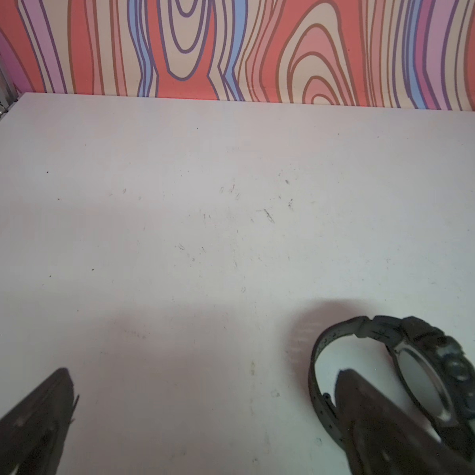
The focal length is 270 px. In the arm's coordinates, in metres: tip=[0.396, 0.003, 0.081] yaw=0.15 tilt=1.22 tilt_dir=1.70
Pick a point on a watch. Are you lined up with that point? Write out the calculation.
Watch: at (415, 370)
Going straight down, the gripper lands at: (194, 422)
Error right in the picture ≈ 0.117 m
Error up in the picture ≈ 0.019 m
Picture right, in the arm's axes = (cos(yaw), sin(yaw)) = (cos(0.15), sin(0.15)) = (0.989, 0.149)
Picture up, in the arm's axes = (-sin(yaw), cos(yaw)) = (-0.149, 0.989)
Move = error right × picture right + error up × picture up = 0.117 × (0.989, 0.149) + 0.019 × (-0.149, 0.989) = (0.113, 0.036) m
New position = tip + move = (0.396, 0.003) + (0.113, 0.036) = (0.509, 0.039) m
Length of the move = √(0.113² + 0.036²) = 0.119 m
Lined up (within 0.02 m)? 0.119 ≥ 0.02, so no
